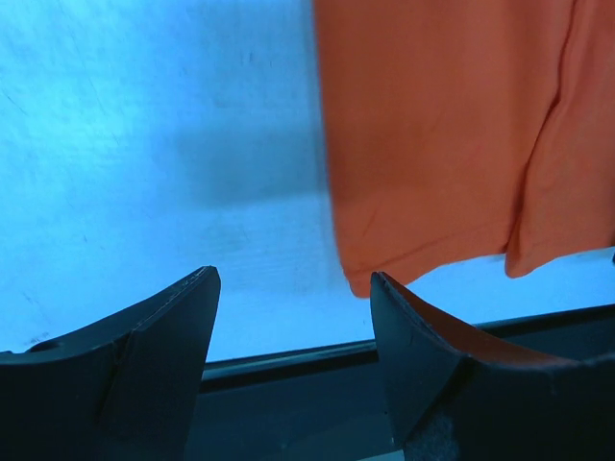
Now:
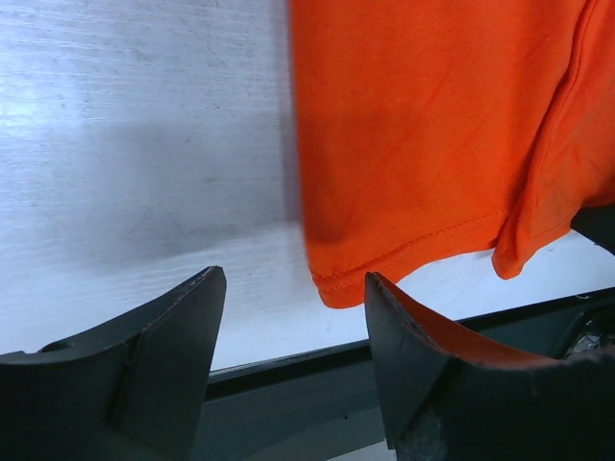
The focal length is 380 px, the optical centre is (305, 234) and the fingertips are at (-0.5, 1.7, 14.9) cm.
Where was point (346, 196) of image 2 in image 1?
[368, 200]
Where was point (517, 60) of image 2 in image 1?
[509, 87]
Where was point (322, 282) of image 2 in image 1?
[352, 276]
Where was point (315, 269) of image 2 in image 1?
[346, 264]
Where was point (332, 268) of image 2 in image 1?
[360, 263]
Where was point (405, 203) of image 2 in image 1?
[421, 208]
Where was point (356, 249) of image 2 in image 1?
[380, 247]
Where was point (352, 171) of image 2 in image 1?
[372, 181]
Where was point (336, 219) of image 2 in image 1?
[361, 220]
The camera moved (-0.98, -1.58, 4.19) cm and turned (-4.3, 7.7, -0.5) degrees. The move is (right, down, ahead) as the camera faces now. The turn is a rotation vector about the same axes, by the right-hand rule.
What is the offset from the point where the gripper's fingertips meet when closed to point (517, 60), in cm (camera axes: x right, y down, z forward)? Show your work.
In image 1: (509, 87)
Lens distortion: small
With the camera's turn undone = (509, 87) rotated by (4.3, -7.7, 0.5) degrees = (454, 65)
Shift in x = 454 - 517 = -63 px
Pixels from centre = 454 - 305 = 149 px
Depth = (focal length * move right - pixels from centre * move ahead) / shift = (380 * (-0.98) - 149 * 4.19) / (-63) = (-372.4 - 624.31) / (-63) = -996.71 / (-63) = 15.8 cm
Right of the camera: about 9.0 cm
Down from the camera: about -7.4 cm
Offset = (right, down, depth) - fingertips = (9.0, -7.4, 15.8) - (-0.5, 1.7, 14.9) = (9.5, -9.1, 0.9) cm
Between the fingers? no
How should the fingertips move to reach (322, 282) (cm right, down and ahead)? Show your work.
In image 1: (352, 276)
Lens distortion: small
With the camera's turn undone = (352, 276) rotated by (4.3, -7.7, 0.5) degrees = (300, 247)
Shift in y = 247 - 282 = -35 px
Pixels from centre = 247 - 234 = 13 px
Depth = (focal length * move down - pixels from centre * move ahead) / shift = (380 * (-1.58) - 13 * 4.19) / (-35) = (-600.4 - 54.47) / (-35) = -654.87 / (-35) = 18.7 cm
Right of the camera = (x - centre x) * depth / focal length = (322 - 305) * 18.7 / 380 = 0.8 cm
Down from the camera = (y - centre y) * depth / focal length = (282 - 234) * 18.7 / 380 = 2.4 cm
Offset = (right, down, depth) - fingertips = (0.8, 2.4, 18.7) - (-0.5, 1.7, 14.9) = (1.3, 0.7, 3.8) cm
Between the fingers? no
